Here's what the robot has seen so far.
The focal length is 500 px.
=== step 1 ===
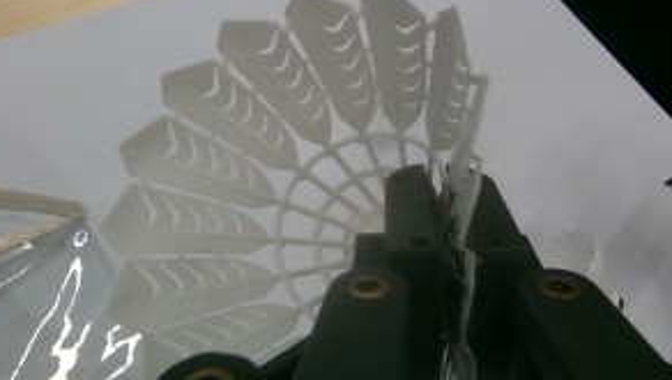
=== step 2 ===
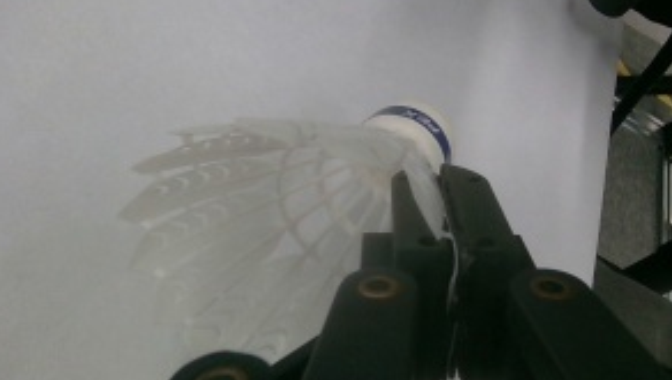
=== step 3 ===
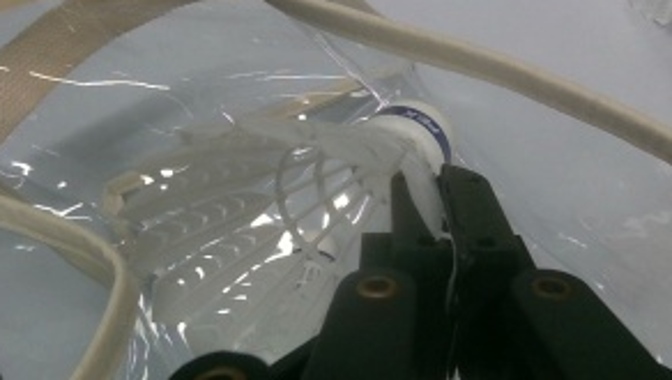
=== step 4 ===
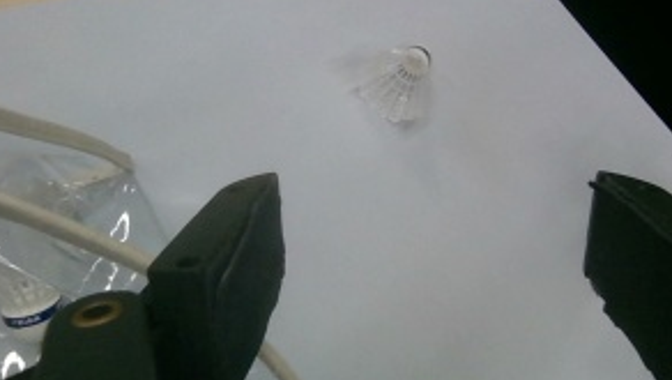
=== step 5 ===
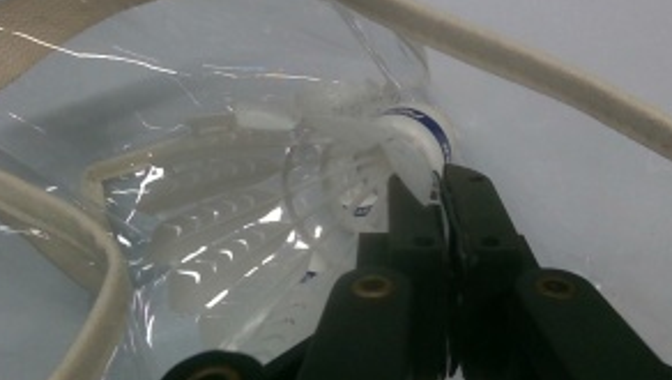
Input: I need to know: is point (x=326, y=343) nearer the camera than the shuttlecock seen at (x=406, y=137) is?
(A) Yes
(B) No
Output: (A) Yes
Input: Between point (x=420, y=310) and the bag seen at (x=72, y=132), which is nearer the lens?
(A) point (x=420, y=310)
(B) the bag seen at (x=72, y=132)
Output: (A) point (x=420, y=310)
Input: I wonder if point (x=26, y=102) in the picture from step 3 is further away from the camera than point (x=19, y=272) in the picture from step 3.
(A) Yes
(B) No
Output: (B) No
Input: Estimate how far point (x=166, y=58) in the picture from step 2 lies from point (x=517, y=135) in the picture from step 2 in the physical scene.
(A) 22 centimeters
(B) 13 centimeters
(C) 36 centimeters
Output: (B) 13 centimeters
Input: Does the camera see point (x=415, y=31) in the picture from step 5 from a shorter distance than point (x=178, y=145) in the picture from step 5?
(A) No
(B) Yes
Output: (B) Yes
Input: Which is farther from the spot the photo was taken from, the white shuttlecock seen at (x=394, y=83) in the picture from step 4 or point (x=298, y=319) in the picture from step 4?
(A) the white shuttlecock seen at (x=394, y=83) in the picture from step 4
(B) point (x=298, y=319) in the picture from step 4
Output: (A) the white shuttlecock seen at (x=394, y=83) in the picture from step 4
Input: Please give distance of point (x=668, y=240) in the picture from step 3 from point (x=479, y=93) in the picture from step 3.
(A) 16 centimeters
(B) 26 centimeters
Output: (A) 16 centimeters
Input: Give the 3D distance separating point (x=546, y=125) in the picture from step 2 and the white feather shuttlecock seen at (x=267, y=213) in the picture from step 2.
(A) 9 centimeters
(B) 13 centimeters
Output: (B) 13 centimeters
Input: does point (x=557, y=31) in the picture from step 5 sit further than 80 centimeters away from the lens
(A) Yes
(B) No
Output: (B) No
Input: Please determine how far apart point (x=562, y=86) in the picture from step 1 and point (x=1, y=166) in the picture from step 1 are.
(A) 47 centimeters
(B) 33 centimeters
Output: (A) 47 centimeters
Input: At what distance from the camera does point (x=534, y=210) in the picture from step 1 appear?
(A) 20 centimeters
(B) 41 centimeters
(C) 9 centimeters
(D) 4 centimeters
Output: (B) 41 centimeters
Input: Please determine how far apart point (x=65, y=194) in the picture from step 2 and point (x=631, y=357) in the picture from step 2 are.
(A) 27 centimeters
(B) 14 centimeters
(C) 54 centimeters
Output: (B) 14 centimeters
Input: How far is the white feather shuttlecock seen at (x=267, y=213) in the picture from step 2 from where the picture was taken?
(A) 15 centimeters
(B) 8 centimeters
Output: (A) 15 centimeters
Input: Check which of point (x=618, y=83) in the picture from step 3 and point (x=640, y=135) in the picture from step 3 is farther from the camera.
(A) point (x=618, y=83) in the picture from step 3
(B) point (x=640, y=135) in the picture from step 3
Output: (A) point (x=618, y=83) in the picture from step 3
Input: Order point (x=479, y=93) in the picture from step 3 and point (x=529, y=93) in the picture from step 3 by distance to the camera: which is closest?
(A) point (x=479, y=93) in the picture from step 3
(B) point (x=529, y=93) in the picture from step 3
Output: (B) point (x=529, y=93) in the picture from step 3
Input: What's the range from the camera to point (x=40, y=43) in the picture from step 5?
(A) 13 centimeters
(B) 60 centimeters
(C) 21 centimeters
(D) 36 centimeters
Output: (C) 21 centimeters
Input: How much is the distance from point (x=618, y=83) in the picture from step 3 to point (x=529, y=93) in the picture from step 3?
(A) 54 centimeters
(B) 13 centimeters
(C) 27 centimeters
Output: (C) 27 centimeters
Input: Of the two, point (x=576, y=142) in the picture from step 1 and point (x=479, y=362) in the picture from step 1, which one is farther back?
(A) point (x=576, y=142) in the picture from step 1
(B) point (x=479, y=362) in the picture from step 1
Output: (A) point (x=576, y=142) in the picture from step 1
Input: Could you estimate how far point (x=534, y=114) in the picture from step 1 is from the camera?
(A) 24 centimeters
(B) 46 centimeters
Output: (B) 46 centimeters
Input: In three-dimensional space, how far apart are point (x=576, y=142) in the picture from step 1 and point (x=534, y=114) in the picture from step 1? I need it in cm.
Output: 5 centimeters
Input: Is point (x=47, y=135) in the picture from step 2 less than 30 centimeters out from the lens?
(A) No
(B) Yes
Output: (B) Yes
